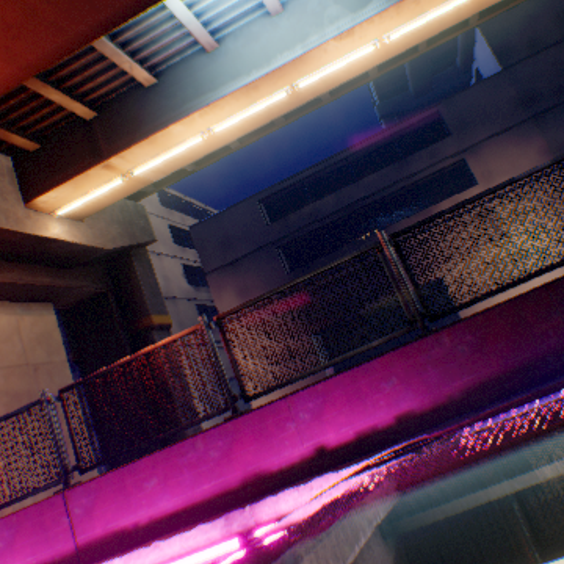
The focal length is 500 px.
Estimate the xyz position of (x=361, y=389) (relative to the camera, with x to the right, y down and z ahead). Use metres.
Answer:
(0.88, 1.13, 5.48)

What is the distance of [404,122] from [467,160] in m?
3.97

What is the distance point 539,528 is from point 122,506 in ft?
19.3

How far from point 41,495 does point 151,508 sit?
29.7 feet

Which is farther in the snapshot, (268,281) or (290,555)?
(268,281)

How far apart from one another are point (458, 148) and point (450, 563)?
26457 mm

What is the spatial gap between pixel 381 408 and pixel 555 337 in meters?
1.91

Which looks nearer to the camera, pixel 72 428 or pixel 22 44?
pixel 72 428

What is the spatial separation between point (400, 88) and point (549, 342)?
50897 mm

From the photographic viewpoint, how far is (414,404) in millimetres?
5288

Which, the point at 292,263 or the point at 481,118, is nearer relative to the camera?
the point at 481,118

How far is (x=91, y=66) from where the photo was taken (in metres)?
11.4

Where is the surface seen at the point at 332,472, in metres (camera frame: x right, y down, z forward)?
(0.55, 1.91, 5.31)

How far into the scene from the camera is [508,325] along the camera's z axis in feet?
16.5

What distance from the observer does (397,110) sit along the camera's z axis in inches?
1996

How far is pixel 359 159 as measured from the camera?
27833 mm

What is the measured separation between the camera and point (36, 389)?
14756mm

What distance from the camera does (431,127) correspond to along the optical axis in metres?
26.6

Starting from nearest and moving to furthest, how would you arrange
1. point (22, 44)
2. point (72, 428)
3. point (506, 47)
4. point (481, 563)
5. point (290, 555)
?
1. point (290, 555)
2. point (481, 563)
3. point (72, 428)
4. point (22, 44)
5. point (506, 47)

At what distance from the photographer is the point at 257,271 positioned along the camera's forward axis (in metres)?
28.2

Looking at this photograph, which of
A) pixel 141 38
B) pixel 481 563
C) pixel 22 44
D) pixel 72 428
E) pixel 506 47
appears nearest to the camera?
pixel 481 563

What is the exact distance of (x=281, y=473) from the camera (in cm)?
571

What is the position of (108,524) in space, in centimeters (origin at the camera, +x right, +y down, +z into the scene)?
(-196, 275, 634)
